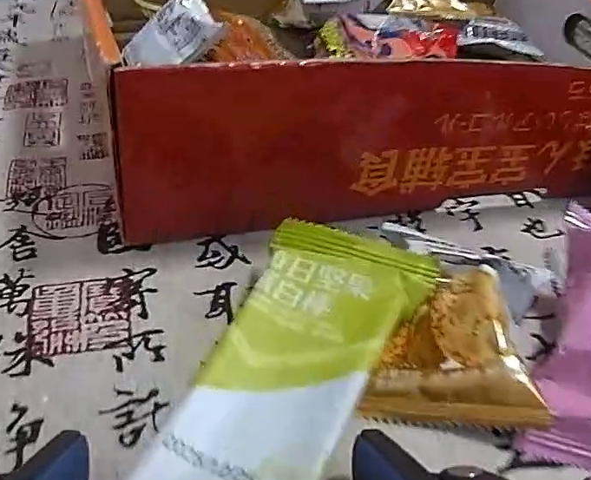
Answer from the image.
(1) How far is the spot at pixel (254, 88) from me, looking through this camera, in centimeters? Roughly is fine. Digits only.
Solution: 20
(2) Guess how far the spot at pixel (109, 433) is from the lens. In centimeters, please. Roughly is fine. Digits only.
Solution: 16
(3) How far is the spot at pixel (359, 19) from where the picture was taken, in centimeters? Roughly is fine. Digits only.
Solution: 35
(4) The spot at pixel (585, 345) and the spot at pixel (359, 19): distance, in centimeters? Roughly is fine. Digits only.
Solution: 23
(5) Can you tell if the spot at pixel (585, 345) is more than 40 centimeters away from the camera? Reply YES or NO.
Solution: NO.
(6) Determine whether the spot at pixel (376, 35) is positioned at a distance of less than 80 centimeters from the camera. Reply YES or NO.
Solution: YES.
